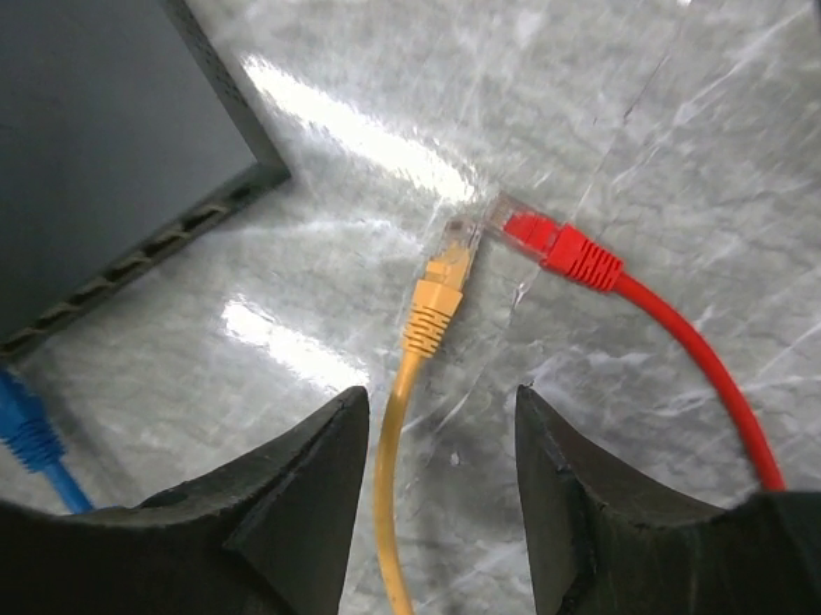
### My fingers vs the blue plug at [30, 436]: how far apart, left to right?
left by 13.0 cm

